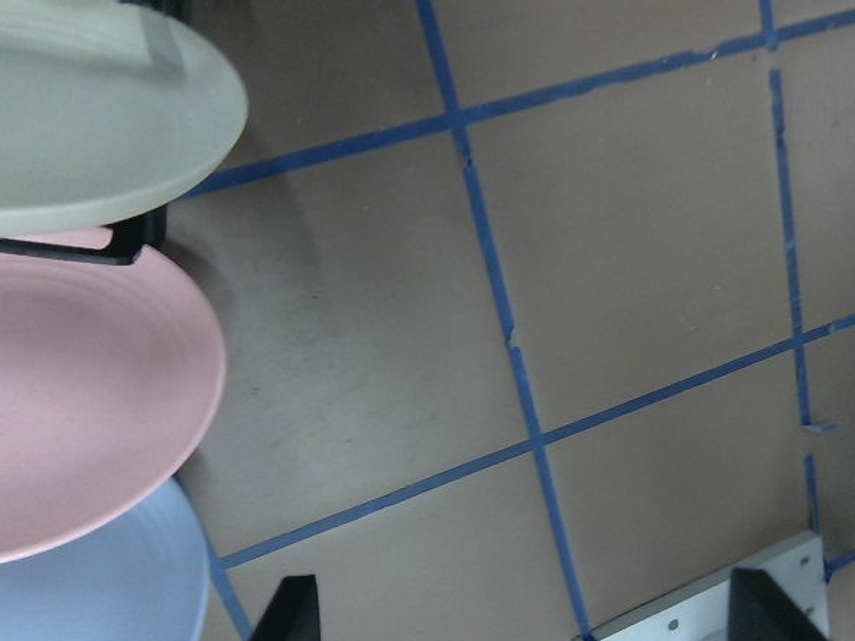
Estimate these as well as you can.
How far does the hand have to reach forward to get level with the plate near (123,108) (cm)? 14.8 centimetres
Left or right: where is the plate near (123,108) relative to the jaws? left
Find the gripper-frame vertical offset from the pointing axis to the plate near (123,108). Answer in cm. up: 14.7 centimetres
